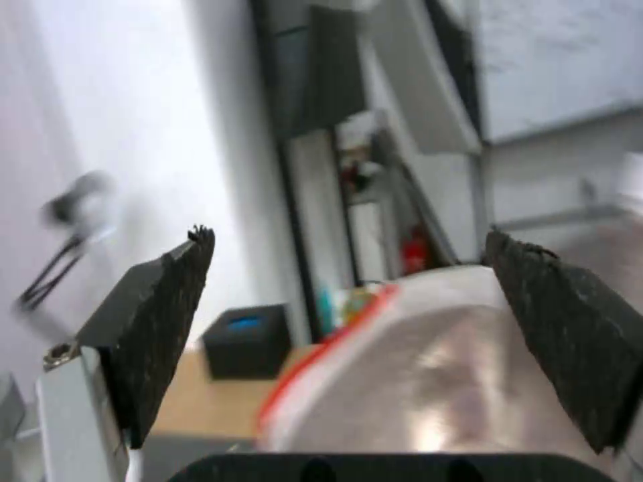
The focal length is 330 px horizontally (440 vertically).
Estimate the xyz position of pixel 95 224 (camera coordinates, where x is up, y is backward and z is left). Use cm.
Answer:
(2.8, -77.8, 54.5)

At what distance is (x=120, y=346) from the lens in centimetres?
7.6

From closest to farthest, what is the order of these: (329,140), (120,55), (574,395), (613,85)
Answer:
(574,395) < (120,55) < (329,140) < (613,85)

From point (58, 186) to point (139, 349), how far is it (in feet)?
4.017

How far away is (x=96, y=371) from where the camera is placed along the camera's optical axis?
7.1cm

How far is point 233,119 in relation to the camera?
844mm

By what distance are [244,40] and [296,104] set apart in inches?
7.53

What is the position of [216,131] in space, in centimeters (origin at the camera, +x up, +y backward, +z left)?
(19.8, -79.1, 25.7)

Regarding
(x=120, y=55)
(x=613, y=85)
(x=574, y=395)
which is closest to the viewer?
(x=574, y=395)

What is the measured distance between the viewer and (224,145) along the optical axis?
2.658 feet

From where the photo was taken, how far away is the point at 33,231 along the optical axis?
1.019 m

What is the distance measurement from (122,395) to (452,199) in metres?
2.952

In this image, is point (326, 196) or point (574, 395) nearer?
point (574, 395)

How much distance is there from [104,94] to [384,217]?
5.267 feet

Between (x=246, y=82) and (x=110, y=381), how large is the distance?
90.4 centimetres

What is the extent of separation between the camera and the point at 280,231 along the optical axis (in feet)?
3.352

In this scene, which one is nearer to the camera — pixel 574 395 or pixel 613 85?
pixel 574 395

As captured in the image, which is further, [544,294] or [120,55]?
[120,55]

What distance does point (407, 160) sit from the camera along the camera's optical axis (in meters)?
2.806

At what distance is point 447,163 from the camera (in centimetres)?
271.0

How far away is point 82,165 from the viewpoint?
94.6 cm

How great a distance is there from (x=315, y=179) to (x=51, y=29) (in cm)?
84.0

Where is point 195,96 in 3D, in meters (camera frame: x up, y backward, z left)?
(0.256, -0.774, 0.303)
